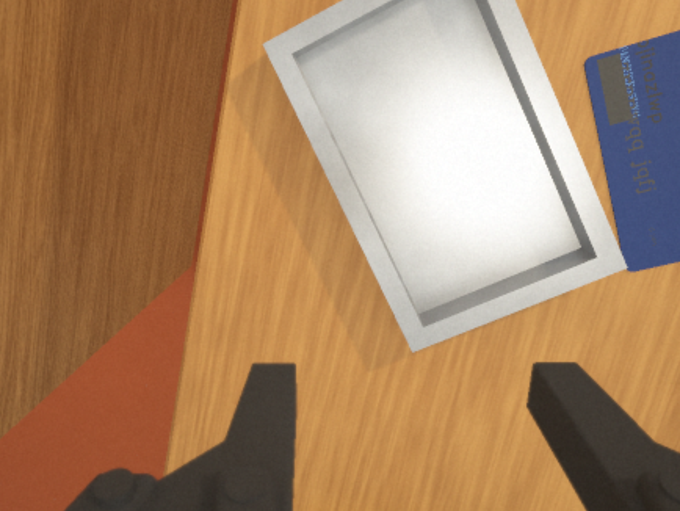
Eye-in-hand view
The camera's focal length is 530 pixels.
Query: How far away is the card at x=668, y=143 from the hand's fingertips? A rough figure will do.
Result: About 17 centimetres from the card at x=668, y=143.
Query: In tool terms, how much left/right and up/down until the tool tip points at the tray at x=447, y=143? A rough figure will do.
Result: 4 centimetres right and 1 centimetre up in the end effector's frame.
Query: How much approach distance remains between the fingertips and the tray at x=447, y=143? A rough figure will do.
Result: 13 centimetres from the fingertips.
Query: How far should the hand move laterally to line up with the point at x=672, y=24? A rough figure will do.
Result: I'd say 11 centimetres right.
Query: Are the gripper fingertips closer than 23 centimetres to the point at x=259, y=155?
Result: Yep.
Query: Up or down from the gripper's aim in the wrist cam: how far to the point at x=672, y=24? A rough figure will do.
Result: I'd say 6 centimetres up.
